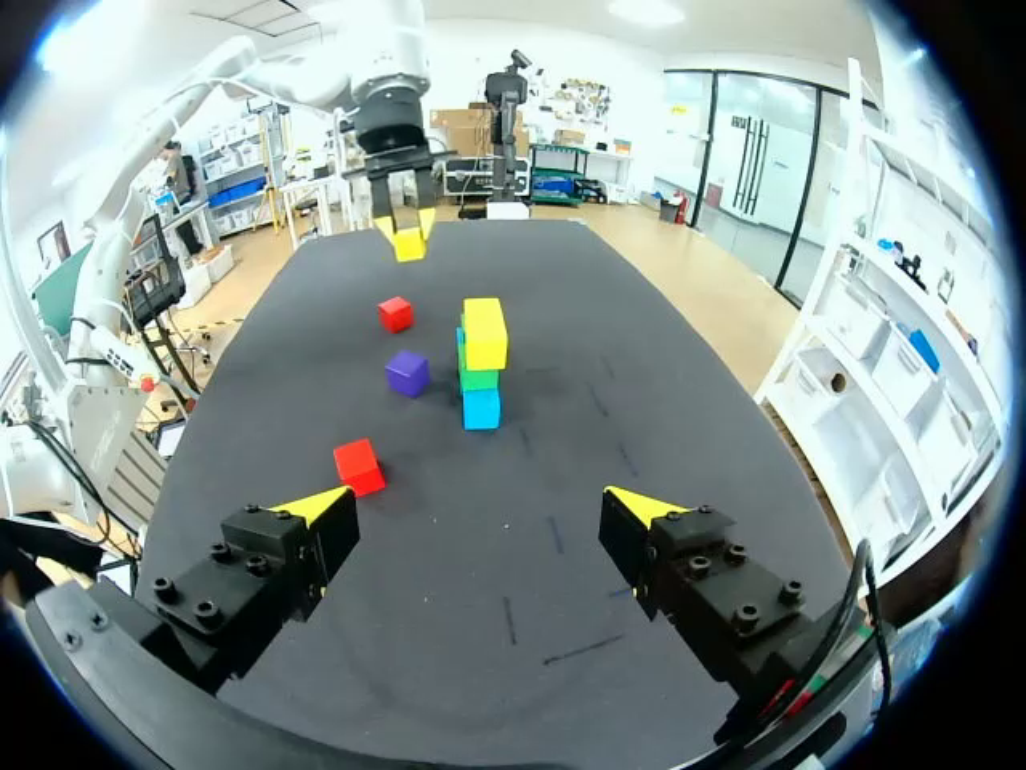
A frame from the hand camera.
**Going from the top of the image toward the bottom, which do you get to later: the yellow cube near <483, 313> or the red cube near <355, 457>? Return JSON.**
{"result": "the red cube"}

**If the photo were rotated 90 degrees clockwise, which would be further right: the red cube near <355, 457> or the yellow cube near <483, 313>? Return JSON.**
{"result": "the yellow cube"}

